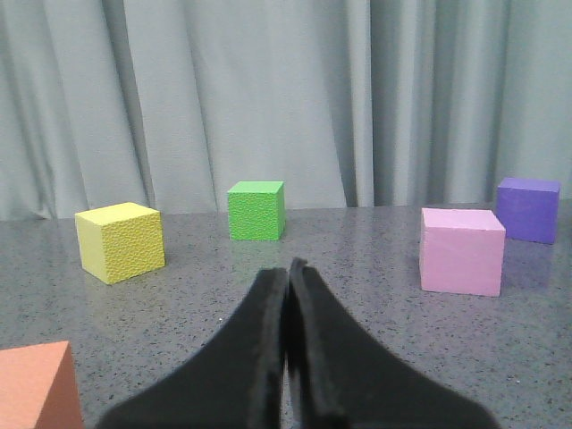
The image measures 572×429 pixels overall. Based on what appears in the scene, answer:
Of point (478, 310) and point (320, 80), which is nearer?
point (478, 310)

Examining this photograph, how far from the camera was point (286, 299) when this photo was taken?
0.110 meters

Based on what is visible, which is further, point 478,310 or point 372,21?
point 372,21

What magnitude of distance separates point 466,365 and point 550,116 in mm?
513

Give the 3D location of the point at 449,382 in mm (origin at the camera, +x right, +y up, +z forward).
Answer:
(98, -114, 268)

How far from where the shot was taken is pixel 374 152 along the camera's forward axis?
2.225ft

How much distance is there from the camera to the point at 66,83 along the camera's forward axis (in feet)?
1.961

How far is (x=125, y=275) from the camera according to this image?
0.427 m

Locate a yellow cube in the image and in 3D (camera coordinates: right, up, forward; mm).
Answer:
(119,241), at (-159, -45, 417)

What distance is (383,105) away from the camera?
65.9cm

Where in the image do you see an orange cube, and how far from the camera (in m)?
(37, 388), 0.180 m

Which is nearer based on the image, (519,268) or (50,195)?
(519,268)

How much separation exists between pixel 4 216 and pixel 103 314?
1.306 feet

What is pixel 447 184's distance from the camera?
0.685 metres

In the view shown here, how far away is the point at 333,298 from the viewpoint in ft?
0.330

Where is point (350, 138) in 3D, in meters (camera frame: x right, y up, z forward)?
(0.096, 0.085, 0.660)

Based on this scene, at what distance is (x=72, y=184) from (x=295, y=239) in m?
0.352

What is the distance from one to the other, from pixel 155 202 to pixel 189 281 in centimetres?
27.6

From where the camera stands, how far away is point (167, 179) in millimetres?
642
